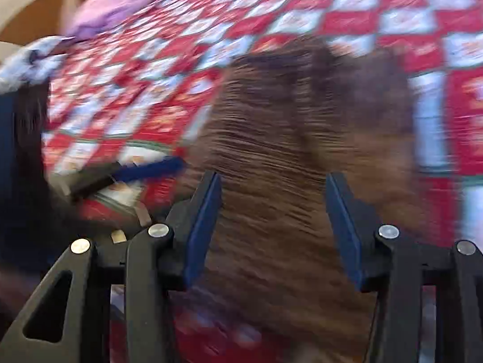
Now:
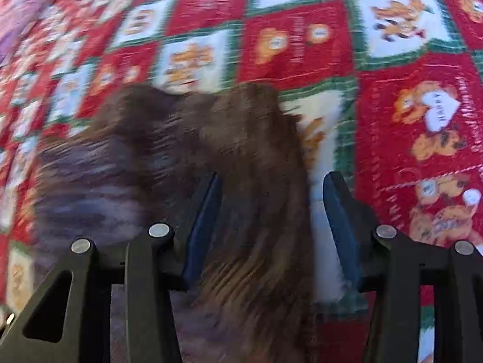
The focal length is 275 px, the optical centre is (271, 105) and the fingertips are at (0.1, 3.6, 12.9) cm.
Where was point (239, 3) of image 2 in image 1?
[372, 25]
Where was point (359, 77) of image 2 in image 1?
[447, 71]
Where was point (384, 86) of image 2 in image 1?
[460, 76]
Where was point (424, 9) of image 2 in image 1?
out of view
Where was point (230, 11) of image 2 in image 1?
[366, 28]
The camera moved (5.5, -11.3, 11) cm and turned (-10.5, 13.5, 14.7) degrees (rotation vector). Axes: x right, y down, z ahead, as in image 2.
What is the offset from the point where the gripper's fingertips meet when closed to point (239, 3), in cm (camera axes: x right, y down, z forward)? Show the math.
In image 1: (372, 25)
Lens distortion: too large to triangulate
Depth ≈ 27.6 cm
Right of the camera ≈ -3.4 cm
Down from the camera ≈ -10.8 cm
From the fingertips = (right, down, depth) - fingertips = (-3.4, -10.8, 27.6) - (0.1, 3.6, 12.9) = (-3.5, -14.4, 14.7) cm
Would closing now pinch that exact spot? no
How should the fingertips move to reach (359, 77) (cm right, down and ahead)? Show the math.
In image 1: (447, 71)
Lens distortion: too large to triangulate
Depth ≈ 18.0 cm
Right of the camera ≈ 6.0 cm
Down from the camera ≈ -1.9 cm
From the fingertips = (right, down, depth) - fingertips = (6.0, -1.9, 18.0) - (0.1, 3.6, 12.9) = (5.9, -5.5, 5.1) cm
Would closing now pinch that exact spot? no
